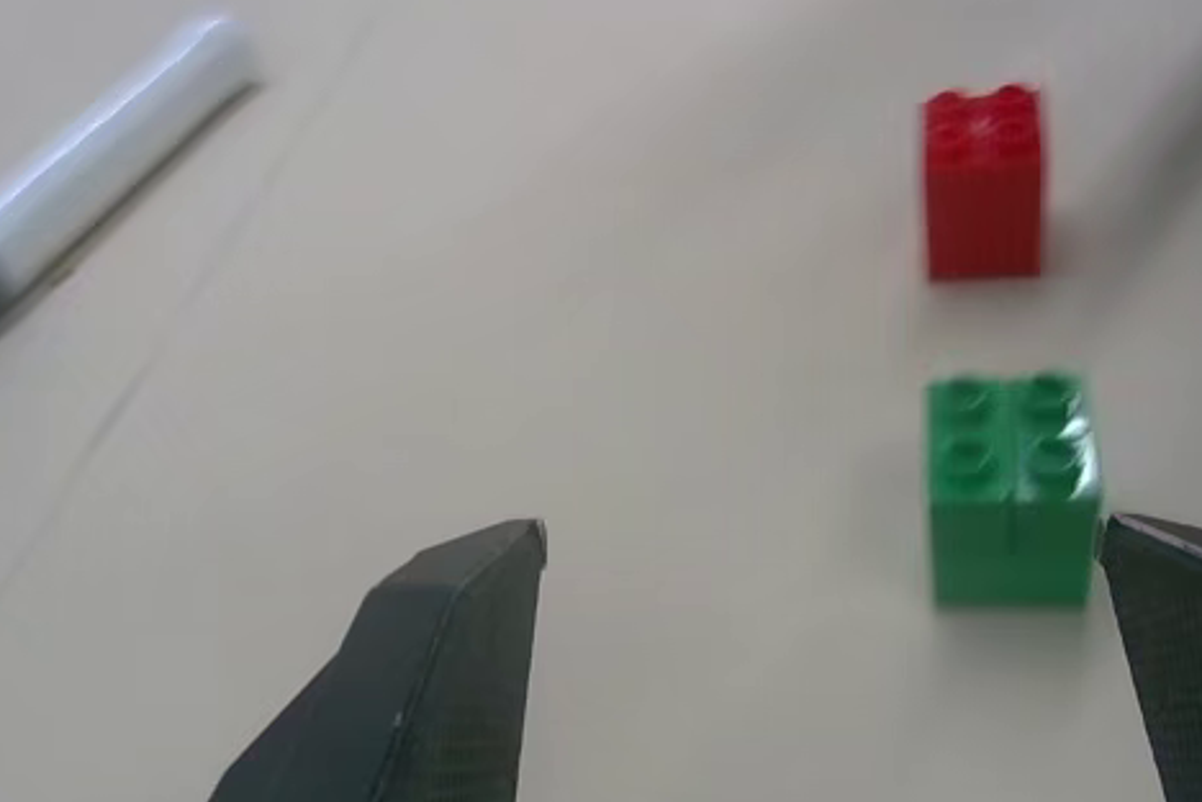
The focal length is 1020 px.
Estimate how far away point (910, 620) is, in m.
0.209
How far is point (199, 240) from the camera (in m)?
0.383
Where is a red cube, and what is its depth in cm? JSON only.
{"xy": [982, 140], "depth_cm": 25.8}
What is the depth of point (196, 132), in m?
0.440
